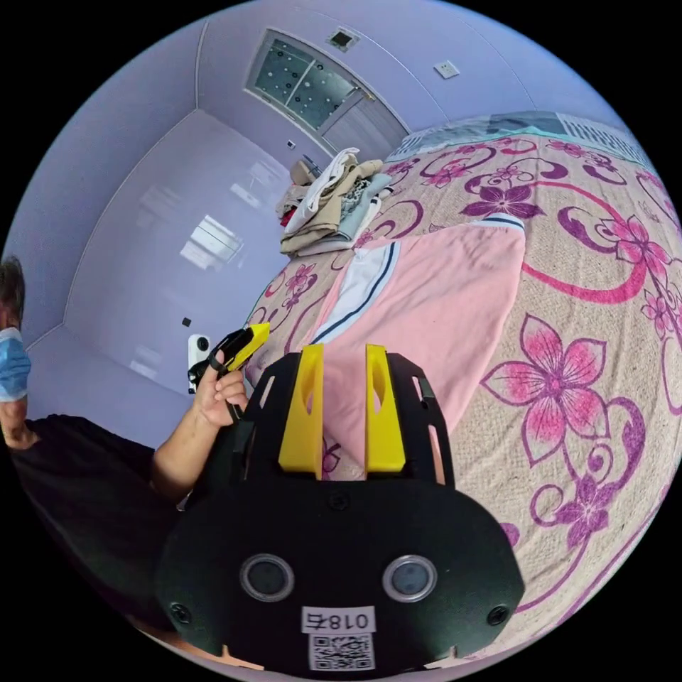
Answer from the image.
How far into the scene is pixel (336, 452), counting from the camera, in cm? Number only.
21.8
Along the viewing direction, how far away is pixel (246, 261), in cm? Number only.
196.0
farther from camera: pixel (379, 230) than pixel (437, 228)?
Yep.
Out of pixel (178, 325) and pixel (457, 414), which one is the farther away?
pixel (178, 325)
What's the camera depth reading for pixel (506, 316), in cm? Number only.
16.0
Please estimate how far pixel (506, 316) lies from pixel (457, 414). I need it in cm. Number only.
10.9
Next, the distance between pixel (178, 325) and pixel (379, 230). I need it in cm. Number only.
237.0
